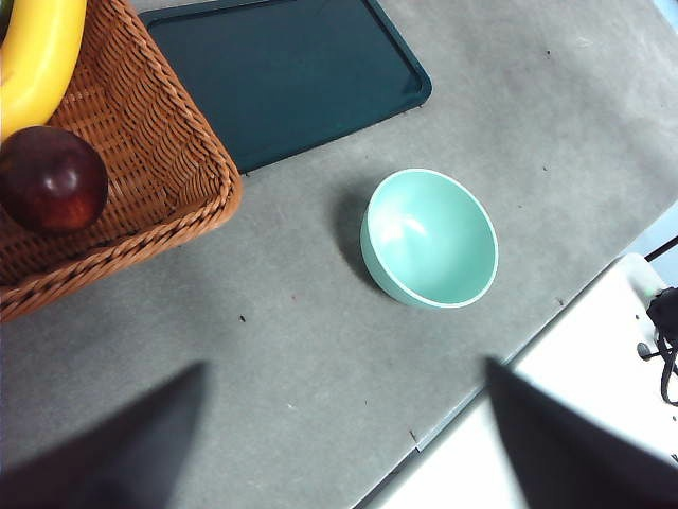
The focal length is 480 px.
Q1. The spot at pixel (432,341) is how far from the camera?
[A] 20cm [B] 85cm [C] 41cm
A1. C

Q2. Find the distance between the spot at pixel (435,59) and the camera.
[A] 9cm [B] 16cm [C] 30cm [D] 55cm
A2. D

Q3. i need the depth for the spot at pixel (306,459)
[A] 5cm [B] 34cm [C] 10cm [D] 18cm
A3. B

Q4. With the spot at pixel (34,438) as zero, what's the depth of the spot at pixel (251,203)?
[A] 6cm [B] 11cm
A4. B

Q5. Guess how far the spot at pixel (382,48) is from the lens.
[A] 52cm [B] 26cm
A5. A

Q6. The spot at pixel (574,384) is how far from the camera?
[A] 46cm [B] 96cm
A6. A

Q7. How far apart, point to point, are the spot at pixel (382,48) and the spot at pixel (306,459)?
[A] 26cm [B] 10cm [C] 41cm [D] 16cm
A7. C

